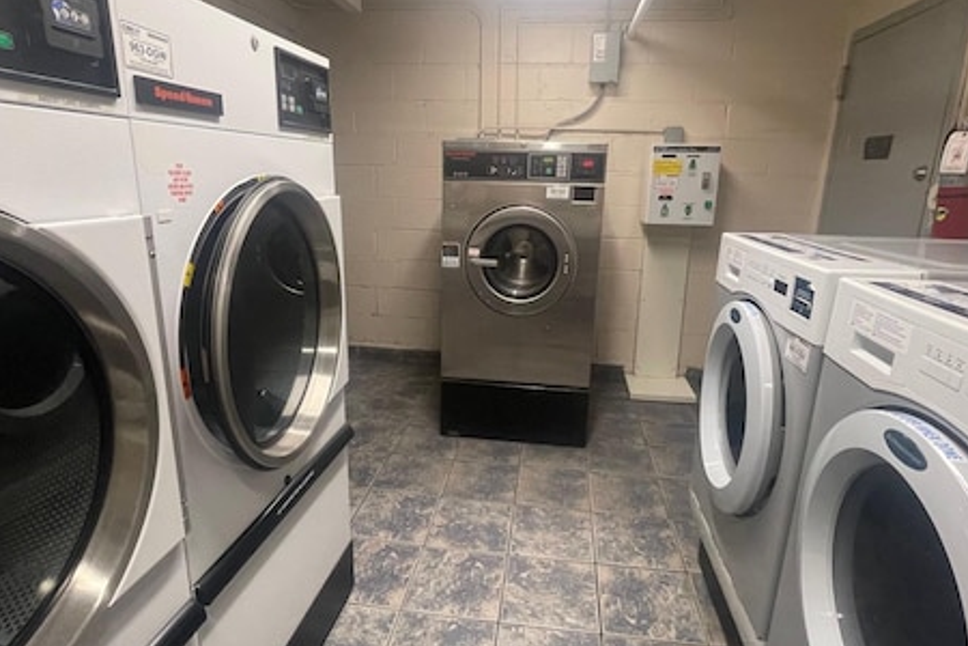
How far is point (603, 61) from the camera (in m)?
2.904
